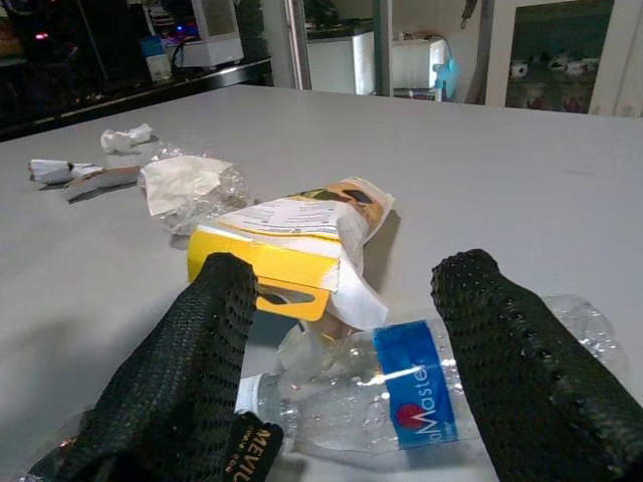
Check which of the spot at (524, 183) and the spot at (429, 427) is farther from the camera.
spot at (524, 183)

Which has the larger distance to the camera, the spot at (57, 362) or the spot at (23, 424)?
spot at (57, 362)

Depth estimate for the spot at (340, 347), please. (in inches) Roughly is fine. Digits only.
8

Is the spot at (528, 169) more in the foreground than the spot at (588, 359)?
No

Q: distance between the spot at (57, 362) and the spot at (524, 183), in inches? Roughly is fine. Digits only.
15

Work out how far the spot at (23, 424) is from the spot at (429, 427). (in inches) Roughly is fine. Digits only.
8

